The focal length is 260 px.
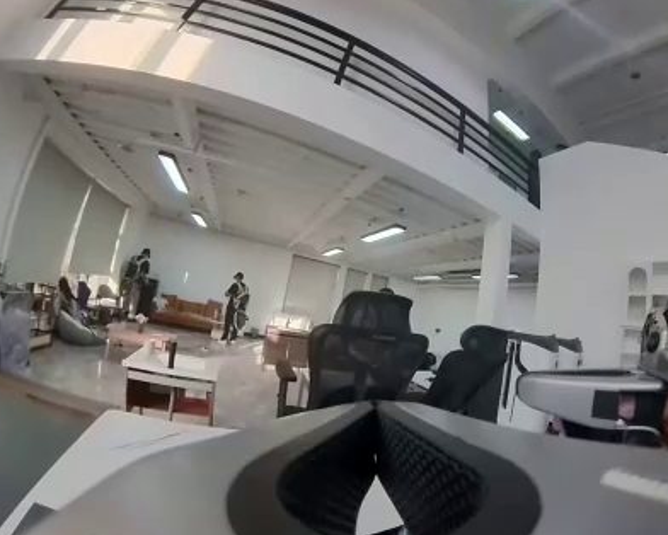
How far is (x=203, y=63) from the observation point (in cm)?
158.7

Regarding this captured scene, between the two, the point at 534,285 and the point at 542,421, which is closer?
the point at 542,421

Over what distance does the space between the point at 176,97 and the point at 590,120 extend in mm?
6385

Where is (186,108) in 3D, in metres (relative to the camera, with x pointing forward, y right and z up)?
(2.021, -1.365, 1.425)

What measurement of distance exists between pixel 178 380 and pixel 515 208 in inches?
150.62

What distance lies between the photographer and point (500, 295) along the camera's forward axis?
2.527 metres

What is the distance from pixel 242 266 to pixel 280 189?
2.629 m

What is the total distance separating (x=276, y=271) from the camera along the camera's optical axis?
6.085m

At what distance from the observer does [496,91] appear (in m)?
3.472

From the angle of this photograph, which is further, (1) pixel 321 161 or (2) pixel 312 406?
(1) pixel 321 161

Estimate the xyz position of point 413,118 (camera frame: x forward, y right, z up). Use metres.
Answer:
(2.513, 0.821, 1.653)

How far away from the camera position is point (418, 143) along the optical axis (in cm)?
220.0

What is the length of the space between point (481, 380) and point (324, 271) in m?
4.838

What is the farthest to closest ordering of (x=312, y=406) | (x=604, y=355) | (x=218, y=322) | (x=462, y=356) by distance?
(x=218, y=322) > (x=604, y=355) > (x=462, y=356) > (x=312, y=406)

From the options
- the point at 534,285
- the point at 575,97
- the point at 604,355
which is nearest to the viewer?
the point at 604,355

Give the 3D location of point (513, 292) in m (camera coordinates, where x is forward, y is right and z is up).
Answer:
(5.120, 4.207, -0.566)

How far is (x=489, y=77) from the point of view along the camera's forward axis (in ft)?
10.702

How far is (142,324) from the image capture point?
337.4cm

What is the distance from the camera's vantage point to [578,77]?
2480 millimetres

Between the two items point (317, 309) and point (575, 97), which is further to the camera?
point (317, 309)

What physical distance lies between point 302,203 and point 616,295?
15.183ft

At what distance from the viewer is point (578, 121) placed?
10.632ft

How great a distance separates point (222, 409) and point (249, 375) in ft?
4.263
